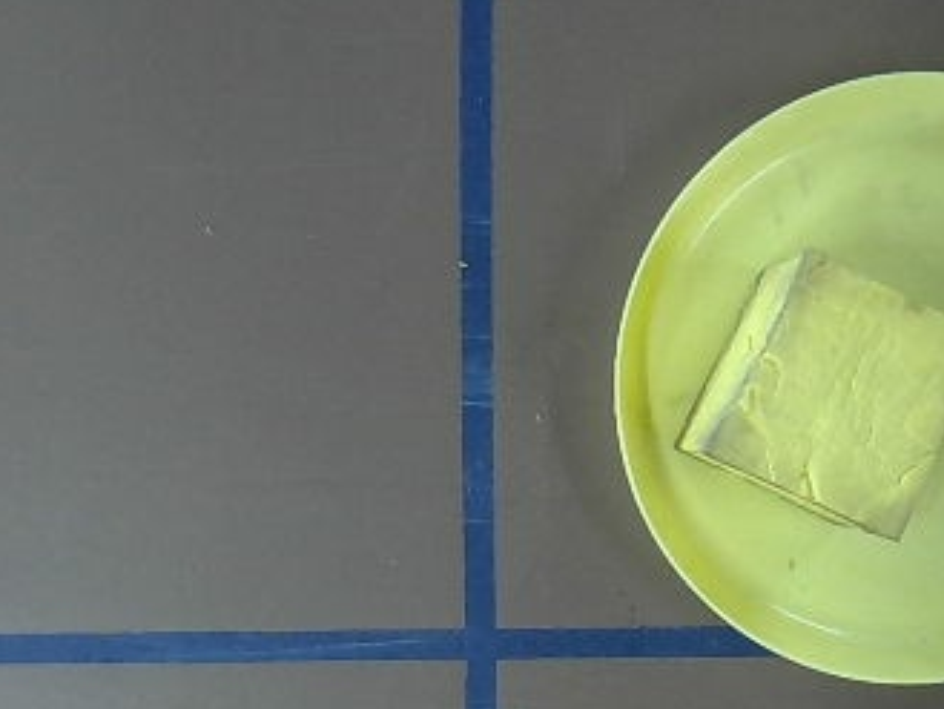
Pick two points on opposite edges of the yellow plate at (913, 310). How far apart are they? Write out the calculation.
Real span ≈ 18.5 cm
Opposite edges: (913, 73), (913, 681)
Span in pixels = 681 - 73 = 608 px
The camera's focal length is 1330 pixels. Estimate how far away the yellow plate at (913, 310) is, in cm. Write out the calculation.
Depth = focal length * real span / span in pixels = 1330 * 18.5 / 608 = 40.5 cm
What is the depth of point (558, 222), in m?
0.415
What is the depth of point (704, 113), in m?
0.413
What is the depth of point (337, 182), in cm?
41.2
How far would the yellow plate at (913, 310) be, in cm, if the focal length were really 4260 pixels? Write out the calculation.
Depth = focal length * real span / span in pixels = 4260 * 18.5 / 608 = 129.6 cm
